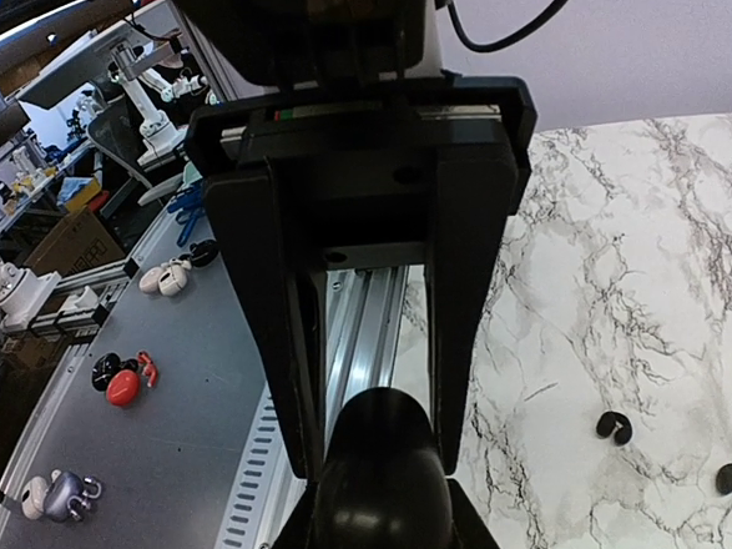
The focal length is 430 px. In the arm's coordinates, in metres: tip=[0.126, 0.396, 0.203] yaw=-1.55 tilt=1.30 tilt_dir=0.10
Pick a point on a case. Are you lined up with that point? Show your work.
Case: pixel (380, 487)
Going straight down, the gripper lands at: (384, 501)
Gap right in the picture ~ 0.009 m
Gap up in the picture ~ -0.008 m (as if seen from straight overhead; perspective puts the point's pixel above the landing spot)
Picture right, in the arm's axes = (cos(yaw), sin(yaw)) = (cos(-1.55), sin(-1.55)) = (0.021, -1.000)
Picture up, in the arm's axes = (-sin(yaw), cos(yaw)) = (1.000, 0.021)
Move = gap right * picture right + gap up * picture up = 0.009 * (0.021, -1.000) + (-0.008) * (1.000, 0.021) = (-0.008, -0.009) m
New position = tip + move = (0.126, 0.396) + (-0.008, -0.009) = (0.118, 0.387) m
Distance to move = sqrt((-0.008)**2 + (-0.009)**2) = 0.012 m
Lined up (within 0.02 m)? 0.012 < 0.02, so yes
